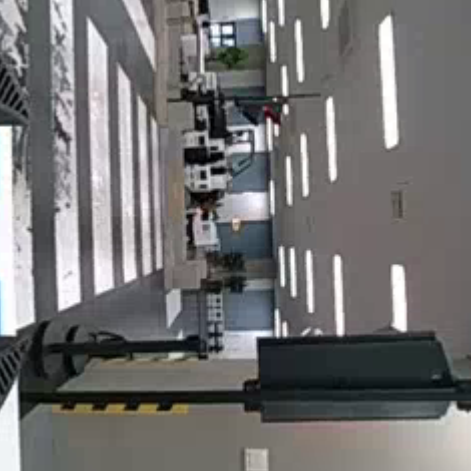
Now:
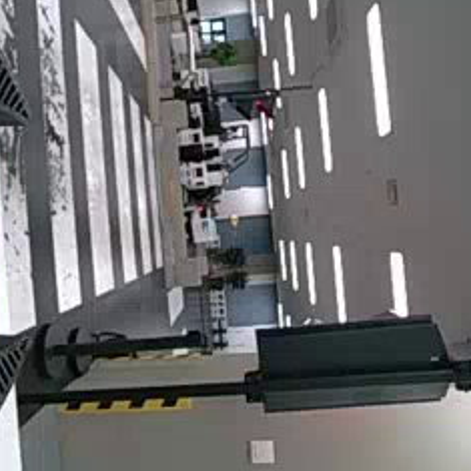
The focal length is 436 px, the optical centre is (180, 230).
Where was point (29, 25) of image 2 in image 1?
[41, 20]
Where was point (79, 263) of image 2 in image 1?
[80, 261]
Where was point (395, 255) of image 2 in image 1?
[397, 267]
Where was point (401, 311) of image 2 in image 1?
[401, 325]
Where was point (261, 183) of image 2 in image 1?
[264, 188]
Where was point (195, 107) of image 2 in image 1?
[202, 109]
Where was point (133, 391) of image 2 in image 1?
[128, 395]
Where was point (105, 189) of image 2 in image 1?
[109, 188]
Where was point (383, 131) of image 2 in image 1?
[390, 143]
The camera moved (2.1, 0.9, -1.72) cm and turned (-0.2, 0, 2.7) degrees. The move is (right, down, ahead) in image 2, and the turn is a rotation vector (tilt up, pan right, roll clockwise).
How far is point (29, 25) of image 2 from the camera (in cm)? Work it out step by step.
Match in image 1: (41, 20)
Lens distortion: small
Corrected for the turn = (41, 20) rotated by (0.2, 0, -2.7) degrees = (31, 25)
Parallax in x = 31 - 29 = 2 px, too small to triangulate
Estimated depth ≈ 259.0 cm
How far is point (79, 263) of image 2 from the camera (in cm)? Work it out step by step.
Match in image 1: (80, 261)
Lens distortion: small
Corrected for the turn = (80, 261) rotated by (0.2, 0, -2.7) degrees = (82, 264)
Parallax in x = 82 - 79 = 3 px, too small to triangulate
Estimated depth ≈ 311.8 cm
